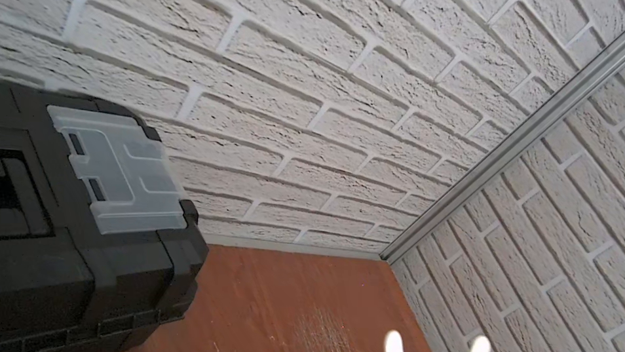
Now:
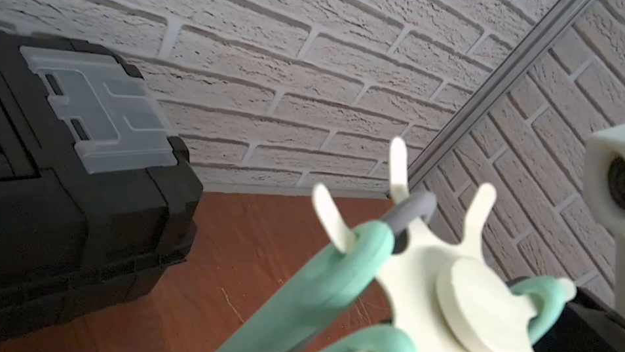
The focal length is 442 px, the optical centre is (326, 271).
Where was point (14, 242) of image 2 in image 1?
[20, 299]
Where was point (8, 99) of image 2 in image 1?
[31, 157]
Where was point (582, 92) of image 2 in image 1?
[571, 181]
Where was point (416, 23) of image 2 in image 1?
[421, 106]
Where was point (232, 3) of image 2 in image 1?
[252, 77]
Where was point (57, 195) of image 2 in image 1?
[69, 255]
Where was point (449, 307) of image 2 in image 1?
moved
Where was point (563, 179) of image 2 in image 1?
[551, 260]
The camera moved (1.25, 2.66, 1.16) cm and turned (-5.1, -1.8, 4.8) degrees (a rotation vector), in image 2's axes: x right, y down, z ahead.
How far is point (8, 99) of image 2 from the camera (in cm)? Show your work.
In image 1: (31, 157)
Lens distortion: small, but non-square pixels can throw off triangulation
Depth ≈ 33.7 cm
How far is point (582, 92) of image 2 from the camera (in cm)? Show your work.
In image 1: (571, 181)
Lens distortion: small, but non-square pixels can throw off triangulation
Depth ≈ 72.4 cm
